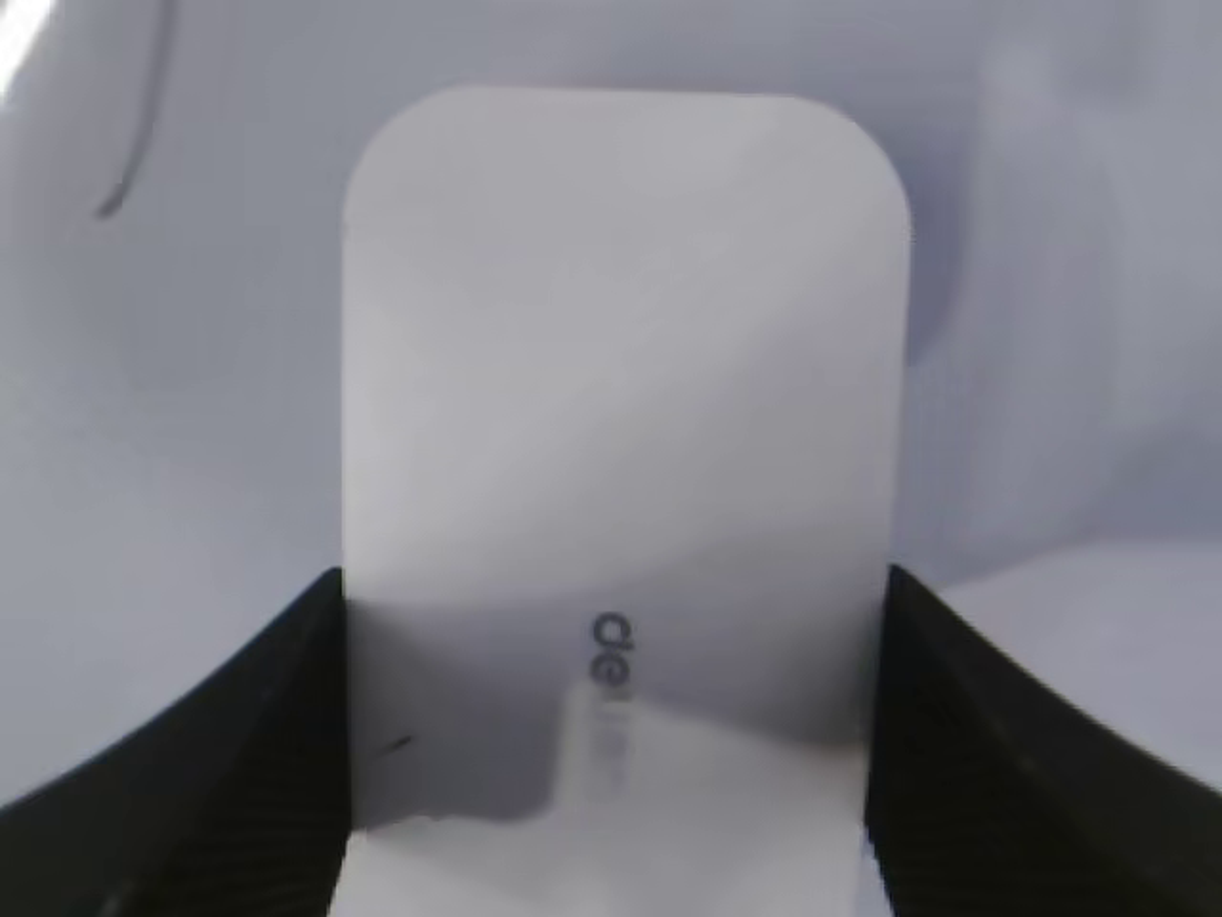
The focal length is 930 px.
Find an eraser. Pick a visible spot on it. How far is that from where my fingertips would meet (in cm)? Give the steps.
Where the fingertips would meet: pixel (606, 620), depth: about 12.1 cm
Eraser: pixel (623, 440), depth: about 10.1 cm
Forward = object depth - fingertip depth = 10.1 - 12.1 = -2.0 cm
Right of the fingertips: about 0.2 cm
Down from the fingertips: about -2.4 cm
Distance = sqrt(forward^2 + right^2 + down^2) = sqrt((-2.0)^2 + 0.2^2 + (-2.4)^2) = 3.1 cm
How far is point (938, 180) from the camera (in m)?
0.119
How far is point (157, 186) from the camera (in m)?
0.129
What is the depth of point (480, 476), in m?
0.102
